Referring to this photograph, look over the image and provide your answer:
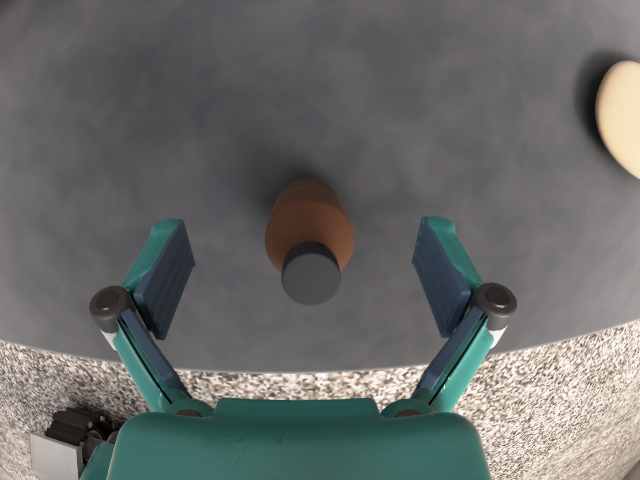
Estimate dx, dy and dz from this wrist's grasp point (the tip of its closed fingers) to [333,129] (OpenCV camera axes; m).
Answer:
(0.018, -0.088, 0.117)

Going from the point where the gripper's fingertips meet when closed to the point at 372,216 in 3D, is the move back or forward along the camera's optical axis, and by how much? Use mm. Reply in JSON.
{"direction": "forward", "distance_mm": 143}

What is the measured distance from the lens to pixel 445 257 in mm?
109

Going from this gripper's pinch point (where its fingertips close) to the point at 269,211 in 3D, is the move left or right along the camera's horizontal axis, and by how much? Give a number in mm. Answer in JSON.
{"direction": "left", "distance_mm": 35}

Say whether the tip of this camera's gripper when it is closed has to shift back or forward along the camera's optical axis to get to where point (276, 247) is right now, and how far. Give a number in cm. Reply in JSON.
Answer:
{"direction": "forward", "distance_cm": 4.9}

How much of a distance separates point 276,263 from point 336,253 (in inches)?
1.49

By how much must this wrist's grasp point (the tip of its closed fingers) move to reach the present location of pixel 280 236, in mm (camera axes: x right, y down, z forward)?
(-15, -2, 47)

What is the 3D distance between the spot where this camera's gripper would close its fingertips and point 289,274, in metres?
0.023

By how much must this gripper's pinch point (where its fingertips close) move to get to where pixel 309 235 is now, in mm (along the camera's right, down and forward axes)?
(2, -2, 37)

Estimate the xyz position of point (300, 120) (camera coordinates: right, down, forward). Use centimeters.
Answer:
(-1.5, -9.4, 25.0)

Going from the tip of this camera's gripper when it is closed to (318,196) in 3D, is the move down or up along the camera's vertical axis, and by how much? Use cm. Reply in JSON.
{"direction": "up", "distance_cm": 2.6}

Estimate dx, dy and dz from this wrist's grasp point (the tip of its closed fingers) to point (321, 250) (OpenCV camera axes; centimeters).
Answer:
(0.8, 0.5, 1.7)

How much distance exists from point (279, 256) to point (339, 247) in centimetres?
3.4

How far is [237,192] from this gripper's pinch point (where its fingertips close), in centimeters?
15.0

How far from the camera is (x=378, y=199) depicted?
275 millimetres

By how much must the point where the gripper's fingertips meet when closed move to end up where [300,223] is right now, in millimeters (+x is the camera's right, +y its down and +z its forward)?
(-3, -9, 43)

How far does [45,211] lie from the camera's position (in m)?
0.260

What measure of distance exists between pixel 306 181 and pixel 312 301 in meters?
0.117

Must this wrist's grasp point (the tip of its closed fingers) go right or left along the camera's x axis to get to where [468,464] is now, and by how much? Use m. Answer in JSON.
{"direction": "right", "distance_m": 0.032}

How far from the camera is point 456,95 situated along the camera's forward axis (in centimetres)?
24.6
